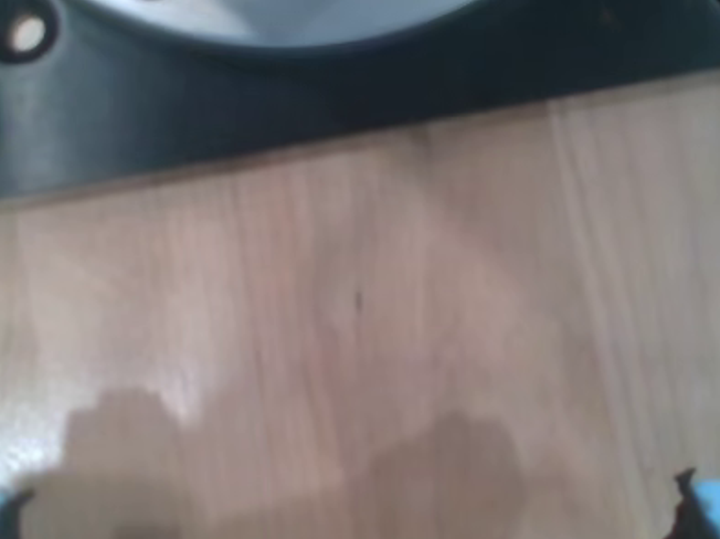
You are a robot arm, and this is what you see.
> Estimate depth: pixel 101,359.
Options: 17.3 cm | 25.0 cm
17.3 cm
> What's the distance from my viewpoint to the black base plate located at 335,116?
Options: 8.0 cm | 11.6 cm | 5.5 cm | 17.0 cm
17.0 cm
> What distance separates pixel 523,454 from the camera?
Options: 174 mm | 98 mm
174 mm
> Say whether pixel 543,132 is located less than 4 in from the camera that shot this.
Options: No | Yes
No
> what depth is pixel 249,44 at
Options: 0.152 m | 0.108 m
0.152 m
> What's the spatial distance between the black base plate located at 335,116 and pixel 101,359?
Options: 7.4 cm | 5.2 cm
5.2 cm
